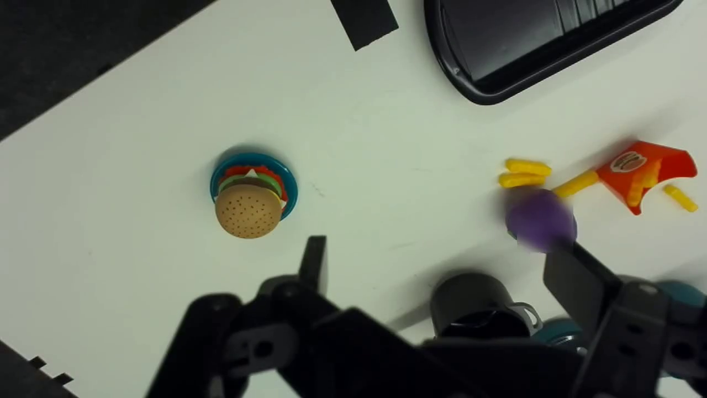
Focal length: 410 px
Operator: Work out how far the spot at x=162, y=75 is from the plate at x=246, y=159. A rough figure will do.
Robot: 12 cm.
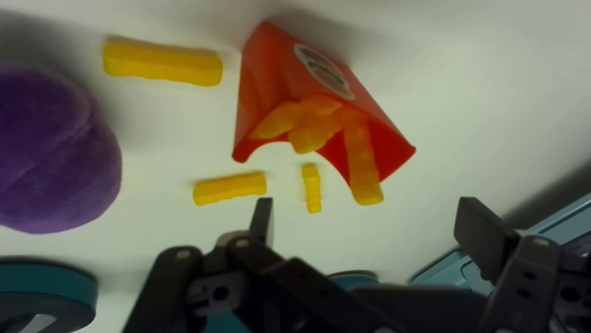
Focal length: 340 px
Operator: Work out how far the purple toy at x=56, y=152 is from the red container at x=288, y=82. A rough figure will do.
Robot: 10 cm.
